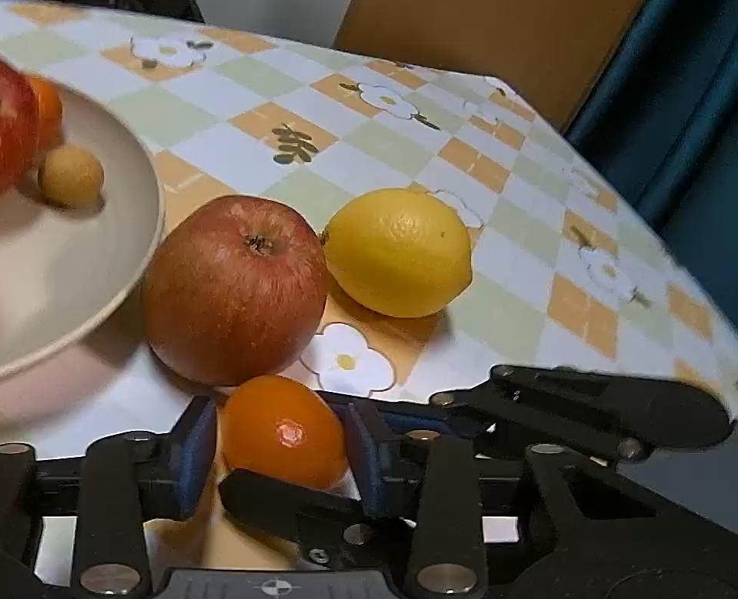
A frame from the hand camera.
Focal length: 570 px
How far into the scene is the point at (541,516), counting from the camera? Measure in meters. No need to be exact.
0.08 m
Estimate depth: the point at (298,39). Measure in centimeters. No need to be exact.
118 cm
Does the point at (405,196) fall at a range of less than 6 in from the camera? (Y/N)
N
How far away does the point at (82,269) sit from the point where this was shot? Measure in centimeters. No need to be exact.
19 cm
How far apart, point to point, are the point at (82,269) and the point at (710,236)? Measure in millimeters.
570 mm
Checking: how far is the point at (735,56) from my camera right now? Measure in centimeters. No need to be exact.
51 cm
